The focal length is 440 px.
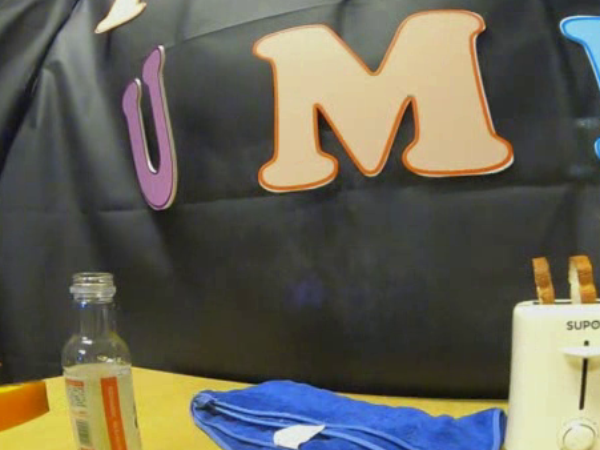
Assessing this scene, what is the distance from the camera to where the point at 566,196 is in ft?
1.663

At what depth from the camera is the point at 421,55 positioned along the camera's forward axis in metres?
0.597

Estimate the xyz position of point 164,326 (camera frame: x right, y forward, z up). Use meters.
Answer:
(-0.252, 0.731, -0.202)

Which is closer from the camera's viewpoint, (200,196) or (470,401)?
(470,401)

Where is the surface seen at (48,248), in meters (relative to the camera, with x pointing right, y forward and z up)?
(-0.487, 0.724, -0.031)

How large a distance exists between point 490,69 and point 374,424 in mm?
572

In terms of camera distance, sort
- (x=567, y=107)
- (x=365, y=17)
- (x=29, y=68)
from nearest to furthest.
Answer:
(x=567, y=107) → (x=365, y=17) → (x=29, y=68)

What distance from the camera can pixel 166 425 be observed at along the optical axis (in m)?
0.436

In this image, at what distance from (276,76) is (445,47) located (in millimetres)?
268

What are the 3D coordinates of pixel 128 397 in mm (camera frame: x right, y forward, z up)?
(-146, 304, -153)

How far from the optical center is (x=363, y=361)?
603 millimetres

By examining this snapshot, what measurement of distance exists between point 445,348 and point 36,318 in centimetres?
74.0

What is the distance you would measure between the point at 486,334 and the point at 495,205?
20.6cm

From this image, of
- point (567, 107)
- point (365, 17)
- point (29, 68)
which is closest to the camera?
point (567, 107)

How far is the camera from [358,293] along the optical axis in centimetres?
60.8

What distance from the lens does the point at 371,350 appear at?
0.597 m

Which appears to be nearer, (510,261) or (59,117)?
(510,261)

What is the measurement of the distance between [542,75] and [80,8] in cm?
95.3

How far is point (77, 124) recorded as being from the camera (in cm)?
75.3

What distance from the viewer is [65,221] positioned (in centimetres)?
74.1

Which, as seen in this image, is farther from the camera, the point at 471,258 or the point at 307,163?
the point at 307,163

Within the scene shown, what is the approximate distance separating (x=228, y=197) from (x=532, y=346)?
51.3 centimetres

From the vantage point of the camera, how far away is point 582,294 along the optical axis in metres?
0.380
